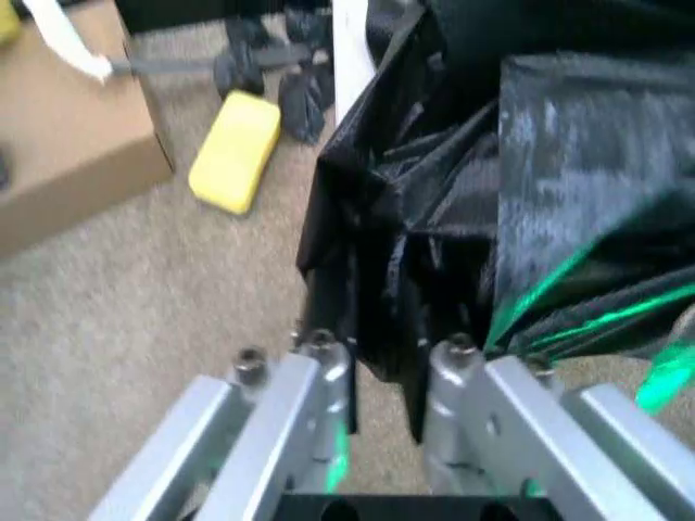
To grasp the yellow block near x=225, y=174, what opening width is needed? Roughly 3.0 in.
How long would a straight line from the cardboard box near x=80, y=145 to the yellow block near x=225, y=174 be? Around 6.0 in.
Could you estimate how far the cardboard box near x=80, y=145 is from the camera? The cardboard box near x=80, y=145 sits about 15.1 in away.
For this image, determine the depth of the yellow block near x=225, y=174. Maybe 17.2 in.
